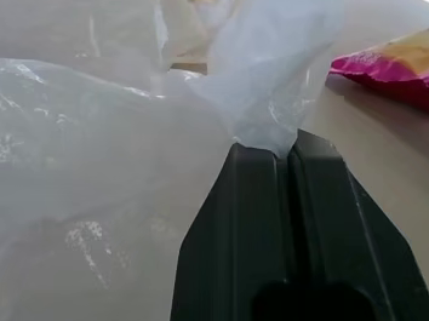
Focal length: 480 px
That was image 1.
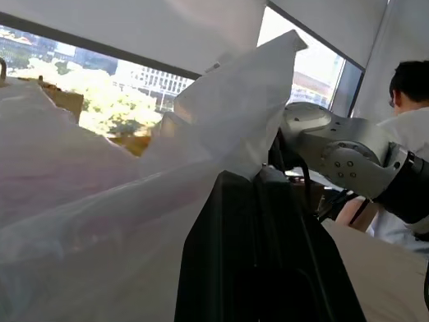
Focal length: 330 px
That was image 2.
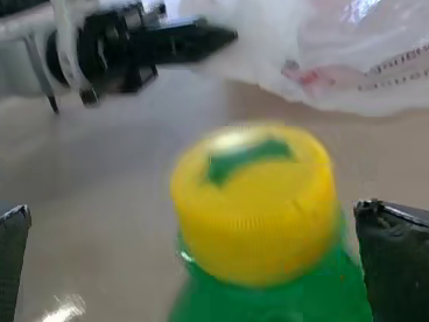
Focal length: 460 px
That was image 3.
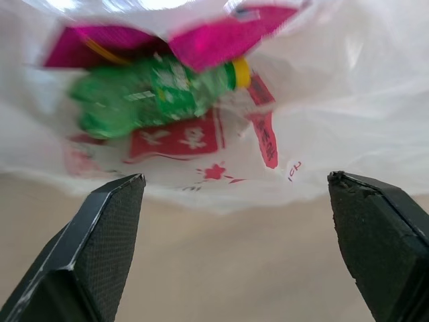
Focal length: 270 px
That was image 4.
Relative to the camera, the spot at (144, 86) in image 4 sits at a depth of 17.6 cm.
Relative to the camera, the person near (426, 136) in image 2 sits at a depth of 95.5 cm.
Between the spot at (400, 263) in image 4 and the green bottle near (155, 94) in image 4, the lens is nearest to the spot at (400, 263) in image 4.
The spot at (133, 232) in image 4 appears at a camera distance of 9.0 cm.
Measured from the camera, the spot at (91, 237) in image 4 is 6.1 cm away.
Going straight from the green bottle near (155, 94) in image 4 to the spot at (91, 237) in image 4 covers 13.2 cm.
